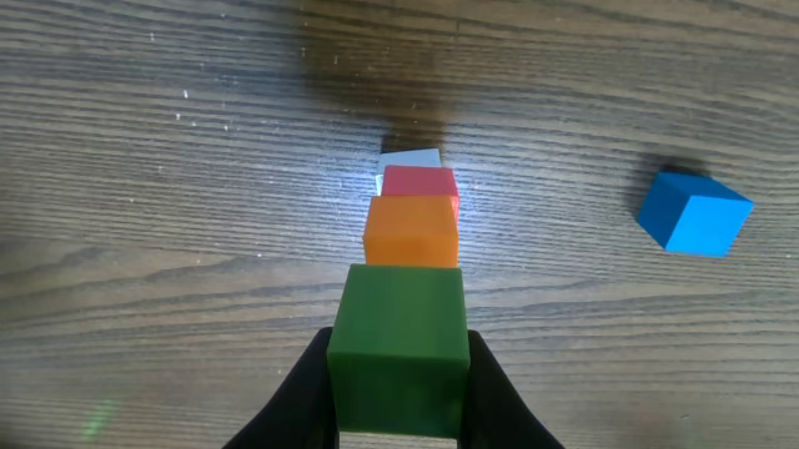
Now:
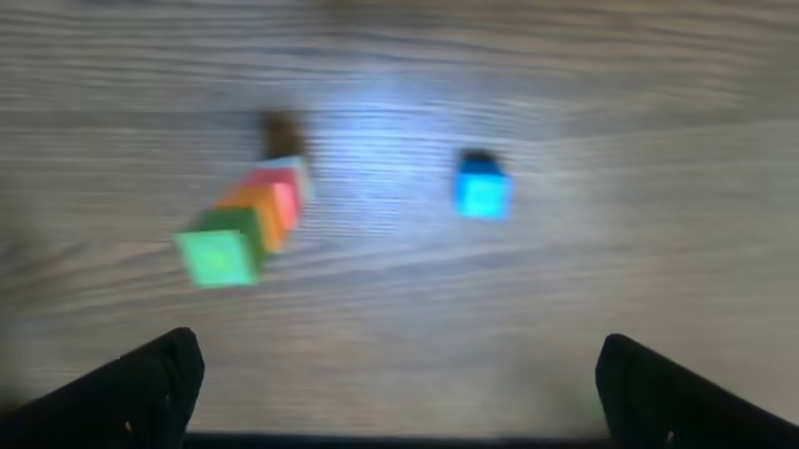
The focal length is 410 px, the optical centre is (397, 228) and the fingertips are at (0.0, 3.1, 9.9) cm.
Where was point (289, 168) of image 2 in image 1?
[440, 167]
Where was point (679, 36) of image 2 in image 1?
out of view
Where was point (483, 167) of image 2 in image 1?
[710, 186]
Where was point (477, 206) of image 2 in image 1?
[698, 239]
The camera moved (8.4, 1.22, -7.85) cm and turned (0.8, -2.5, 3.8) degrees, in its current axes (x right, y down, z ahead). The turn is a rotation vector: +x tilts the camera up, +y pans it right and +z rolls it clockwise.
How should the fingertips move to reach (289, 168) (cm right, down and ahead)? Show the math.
Same point in image 1: (440, 167)
Lens distortion: small
With the camera's turn undone = (440, 167) rotated by (-0.8, 2.5, -3.8) degrees = (454, 169)
Shift in x = 454 - 289 = 165 px
Pixels from centre = 454 - 397 = 57 px
Depth = (focal length × move right - pixels from centre × move ahead) / shift = (410 × 8.4 - 57 × (-7.85)) / 165 = (3444 - (-447.45)) / 165 = 3891.45 / 165 = 23.6 cm
Right of the camera = (x - centre x) × depth / focal length = (289 - 397) × 23.6 / 410 = -6.2 cm
Down from the camera = (y - centre y) × depth / focal length = (168 - 228) × 23.6 / 410 = -3.5 cm
From the fingertips = (right, down, depth) - fingertips = (-6.2, -3.5, 23.6) - (0.0, 3.1, 9.9) = (-6.2, -6.6, 13.7) cm
Is that point where the fingertips would close? no
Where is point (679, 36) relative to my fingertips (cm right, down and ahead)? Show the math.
Same point in image 1: out of view, so can't triangulate
Estimated depth ≈ 22.1 cm
Right of the camera ≈ 15.4 cm
Down from the camera ≈ -10.5 cm
From the fingertips = (right, down, depth) - fingertips = (15.4, -10.5, 22.1) - (0.0, 3.1, 9.9) = (15.4, -13.6, 12.2) cm
Is that point where the fingertips would close? no
